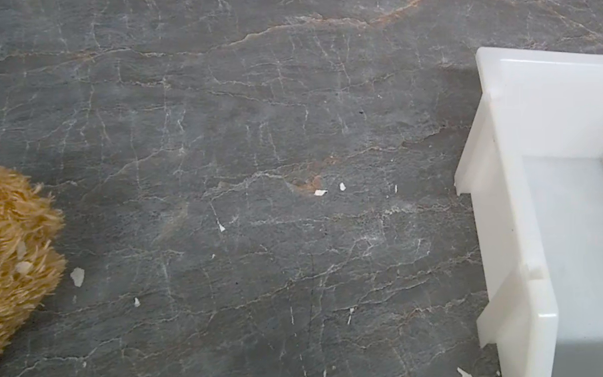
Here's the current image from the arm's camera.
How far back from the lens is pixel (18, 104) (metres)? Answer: 0.33 m
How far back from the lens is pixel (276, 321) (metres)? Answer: 0.24 m
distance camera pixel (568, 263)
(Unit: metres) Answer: 0.24 m
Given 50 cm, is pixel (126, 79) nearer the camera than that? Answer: Yes
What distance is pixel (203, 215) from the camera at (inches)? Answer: 11 in
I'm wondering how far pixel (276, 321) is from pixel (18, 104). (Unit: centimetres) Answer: 21 cm
